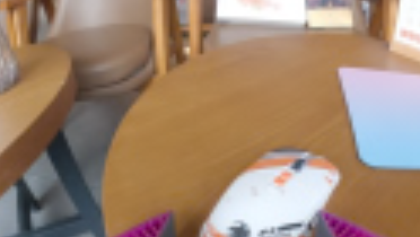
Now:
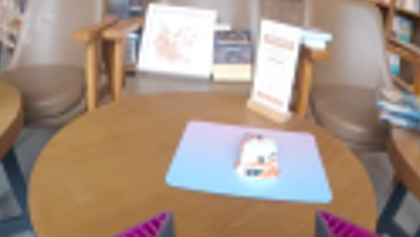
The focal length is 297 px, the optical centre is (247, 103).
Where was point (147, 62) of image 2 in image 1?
[227, 10]
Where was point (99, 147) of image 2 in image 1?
[221, 112]
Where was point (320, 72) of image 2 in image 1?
hidden
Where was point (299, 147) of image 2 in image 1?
out of view
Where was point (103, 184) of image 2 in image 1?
hidden
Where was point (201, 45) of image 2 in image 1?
out of view
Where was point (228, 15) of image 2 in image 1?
out of view
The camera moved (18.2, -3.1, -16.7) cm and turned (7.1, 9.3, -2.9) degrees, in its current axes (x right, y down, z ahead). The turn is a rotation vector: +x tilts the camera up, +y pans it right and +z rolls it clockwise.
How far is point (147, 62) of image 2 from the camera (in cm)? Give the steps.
In image 1: (227, 10)
Lens distortion: too large to triangulate
Depth ≈ 109.1 cm
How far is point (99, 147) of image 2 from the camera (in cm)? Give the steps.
In image 1: (221, 112)
Lens distortion: too large to triangulate
Depth ≈ 48.3 cm
